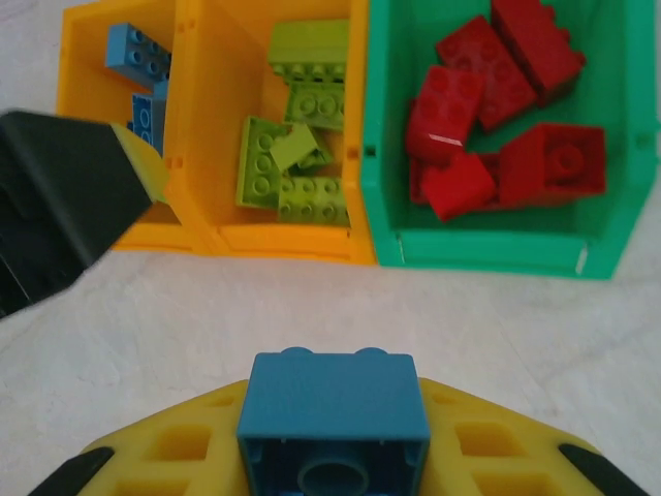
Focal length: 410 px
Operator: Depth reading at the green bin at (485, 253), in cm?
Robot: 21.4cm
Operator: Judging by depth only, is the spot at pixel (76, 438) nearer to the viewer than the spot at pixel (285, 48)? Answer yes or no.
Robot: No
Operator: How much distance separates the camera from the blue lego at (333, 398), in cm?
Robot: 6.8cm
Operator: Camera distance of the spot at pixel (320, 243), in cm?
Robot: 25.0cm
Operator: how about the spot at pixel (382, 410), is it farther than 9cm from the camera
Answer yes or no.
Robot: No
Operator: How far from the blue lego at (333, 398) is the green bin at (485, 253), in cm?
Robot: 16.9cm
